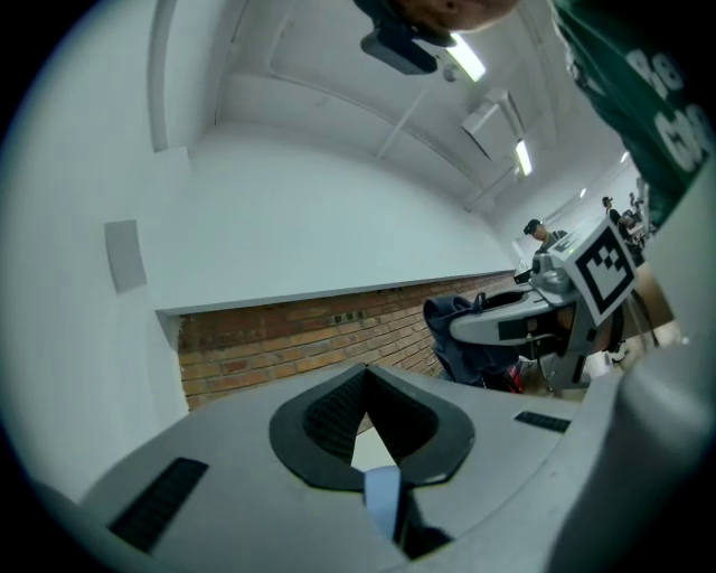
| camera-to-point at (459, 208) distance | 242 centimetres. |
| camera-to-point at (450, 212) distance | 208 centimetres. |
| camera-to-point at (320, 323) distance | 83 centimetres. |
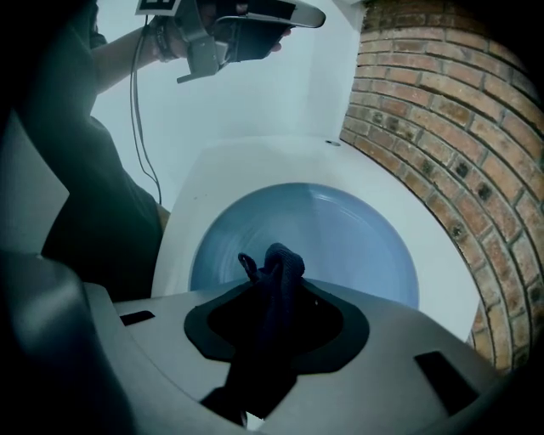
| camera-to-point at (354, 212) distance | 18 centimetres. |
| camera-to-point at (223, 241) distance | 15 centimetres. |
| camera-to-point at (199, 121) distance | 40 centimetres. |
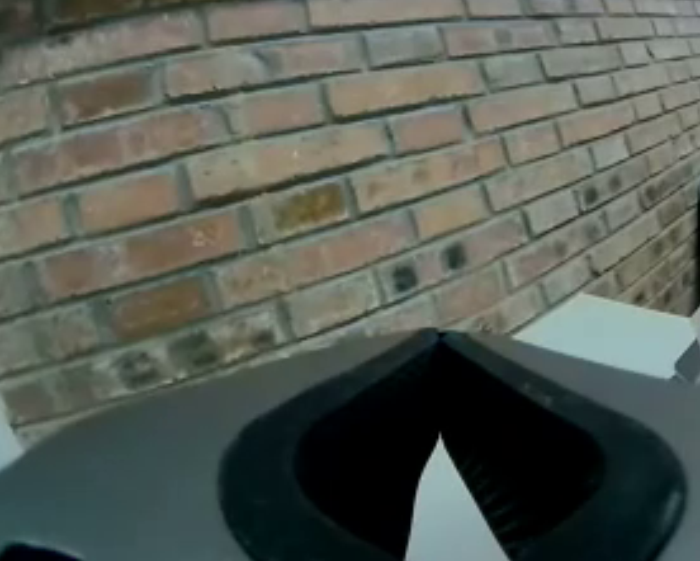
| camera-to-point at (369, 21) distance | 42 centimetres. |
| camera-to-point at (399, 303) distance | 50 centimetres. |
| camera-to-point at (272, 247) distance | 45 centimetres. |
